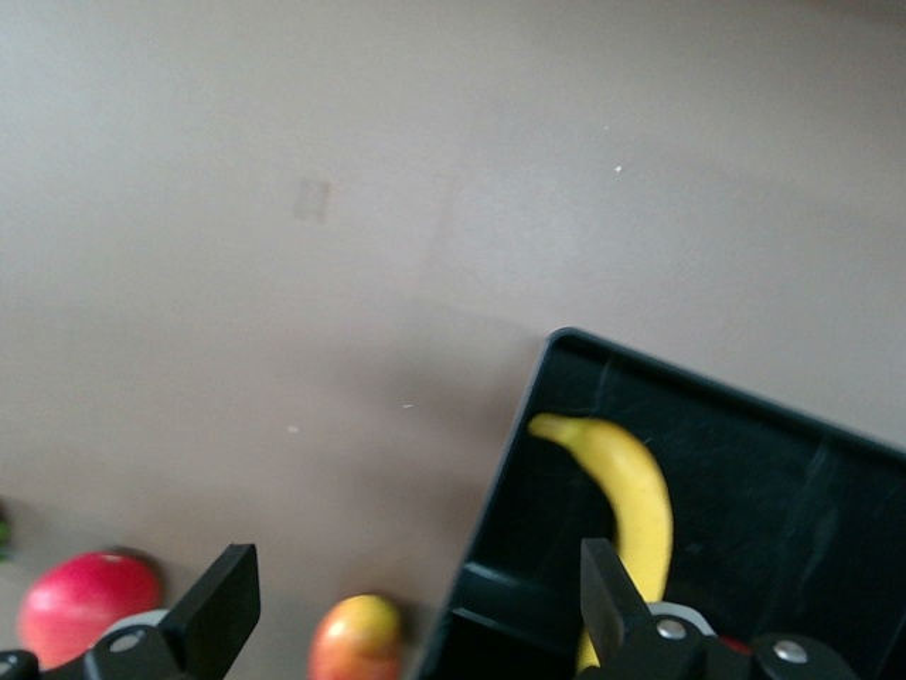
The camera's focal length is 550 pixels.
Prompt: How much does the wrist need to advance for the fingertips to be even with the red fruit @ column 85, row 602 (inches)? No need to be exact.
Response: 8 in.

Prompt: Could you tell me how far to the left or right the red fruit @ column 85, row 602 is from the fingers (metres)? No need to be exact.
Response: Left by 0.24 m.

